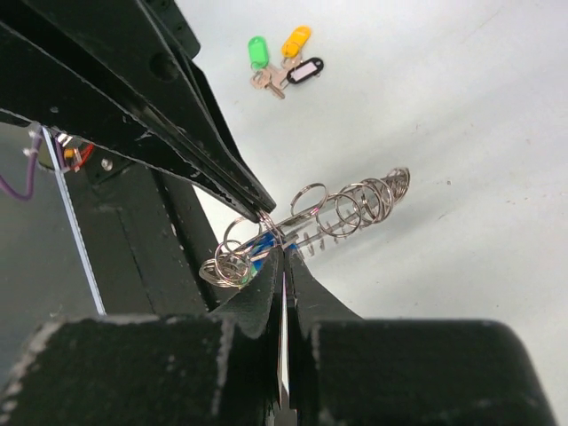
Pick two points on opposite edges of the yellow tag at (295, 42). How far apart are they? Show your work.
Real span ≈ 4.7 cm
Edges: (285, 57), (307, 27)
Apparent span = √((307 - 285)² + (57 - 27)²) = 37 px
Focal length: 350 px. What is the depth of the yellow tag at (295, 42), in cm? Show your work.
Depth = focal length · real span / apparent span = 350 · 4.7 / 37 = 44.5 cm
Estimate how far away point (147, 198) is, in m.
0.427
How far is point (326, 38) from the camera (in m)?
0.422
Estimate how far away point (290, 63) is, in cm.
42.3
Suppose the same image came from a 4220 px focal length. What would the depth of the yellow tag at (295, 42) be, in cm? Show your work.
Depth = focal length · real span / apparent span = 4220 · 4.7 / 37 = 536.1 cm
